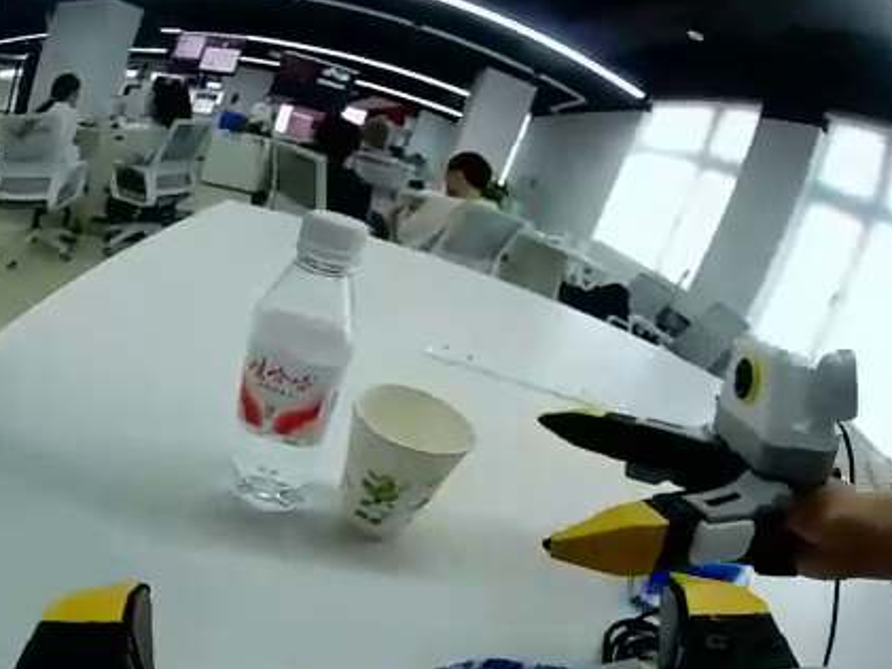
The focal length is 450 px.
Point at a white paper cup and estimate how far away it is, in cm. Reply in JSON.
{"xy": [399, 458], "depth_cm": 24.2}
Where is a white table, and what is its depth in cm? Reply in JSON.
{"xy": [94, 426], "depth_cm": 27.0}
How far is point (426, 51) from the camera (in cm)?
461.0
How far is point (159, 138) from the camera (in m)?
2.165
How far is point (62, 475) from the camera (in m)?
0.225
